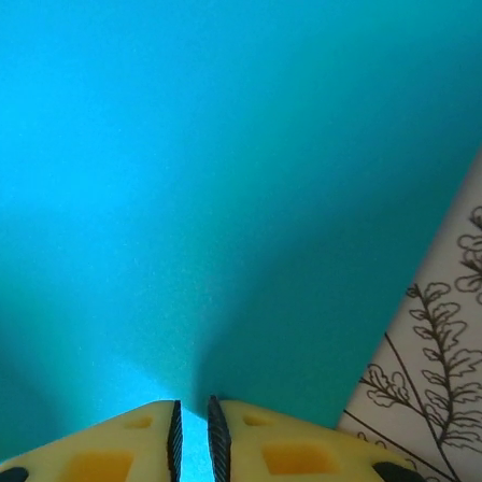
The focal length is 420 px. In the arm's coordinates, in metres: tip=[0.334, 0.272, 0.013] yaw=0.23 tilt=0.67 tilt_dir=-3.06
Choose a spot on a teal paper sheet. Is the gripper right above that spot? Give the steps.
Teal paper sheet: pixel (211, 185)
Going straight down, the gripper lands at: (202, 415)
Offset right in the picture ≈ 0.003 m
Offset up in the picture ≈ 0.052 m
Picture right, in the arm's axes = (cos(yaw), sin(yaw)) = (cos(0.23), sin(0.23)) = (0.974, 0.228)
Picture up, in the arm's axes = (-sin(yaw), cos(yaw)) = (-0.228, 0.974)
Move = offset right * picture right + offset up * picture up = 0.003 * (0.974, 0.228) + 0.052 * (-0.228, 0.974) = (-0.009, 0.051) m
New position = tip + move = (0.334, 0.272) + (-0.009, 0.051) = (0.325, 0.323) m
Length of the move = sqrt((-0.009)^2 + 0.051^2) = 0.052 m
Lined up (within 0.02 m)? 0.052 >= 0.02, so no
